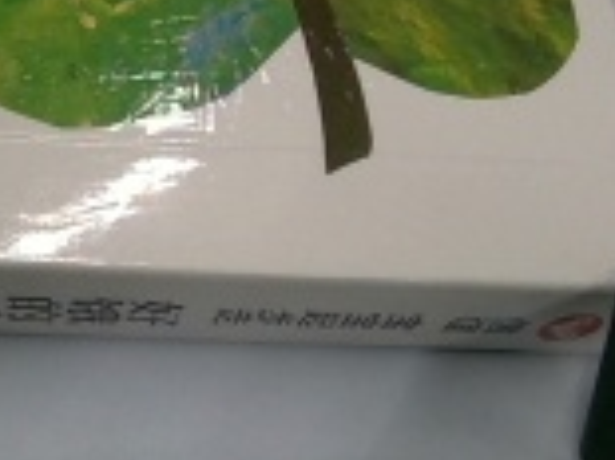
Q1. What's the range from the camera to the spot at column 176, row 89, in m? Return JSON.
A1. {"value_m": 0.092}

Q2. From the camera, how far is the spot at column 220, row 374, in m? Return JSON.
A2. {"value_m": 0.101}

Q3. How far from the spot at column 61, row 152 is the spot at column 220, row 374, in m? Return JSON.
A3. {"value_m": 0.032}

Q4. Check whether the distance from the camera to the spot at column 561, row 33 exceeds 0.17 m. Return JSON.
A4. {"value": false}

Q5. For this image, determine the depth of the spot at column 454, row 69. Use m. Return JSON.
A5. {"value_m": 0.099}

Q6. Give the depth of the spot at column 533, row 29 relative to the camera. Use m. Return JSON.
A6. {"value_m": 0.104}

